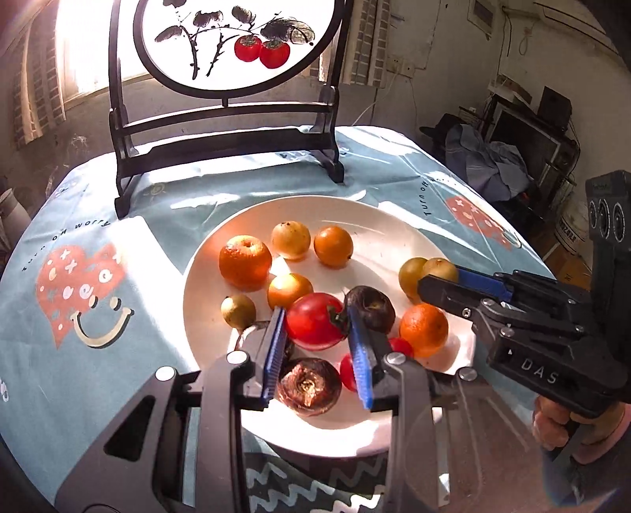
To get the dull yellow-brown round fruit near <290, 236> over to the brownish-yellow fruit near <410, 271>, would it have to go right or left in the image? right
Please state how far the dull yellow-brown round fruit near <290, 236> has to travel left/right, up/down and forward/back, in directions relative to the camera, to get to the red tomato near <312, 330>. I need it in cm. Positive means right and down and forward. [+2.1, +4.9, -11.6]
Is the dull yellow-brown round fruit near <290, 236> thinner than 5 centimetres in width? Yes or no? yes
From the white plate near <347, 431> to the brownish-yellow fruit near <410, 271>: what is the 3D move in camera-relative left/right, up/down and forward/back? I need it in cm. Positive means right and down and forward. [+6.8, -10.0, +8.7]
